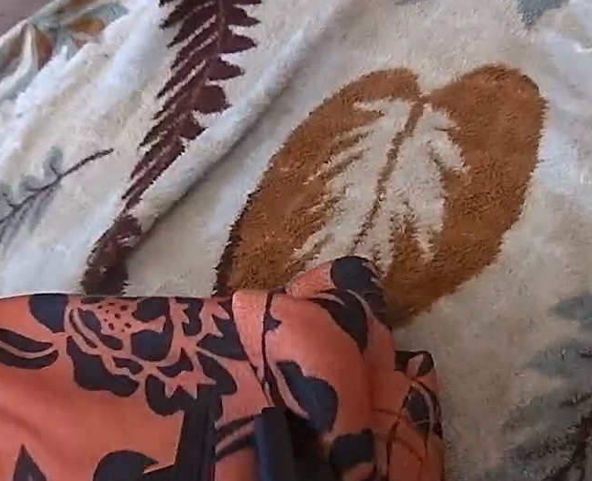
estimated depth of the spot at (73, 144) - 30.5 cm.
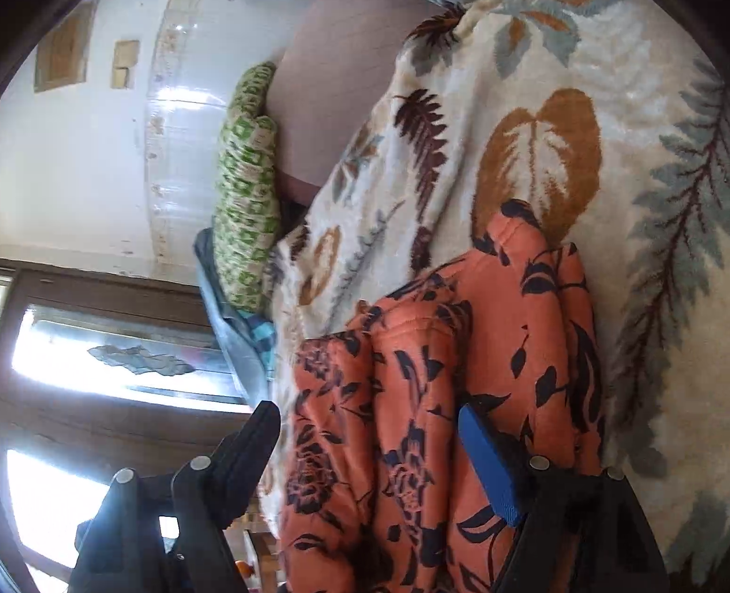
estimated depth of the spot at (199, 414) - 103.0 cm.
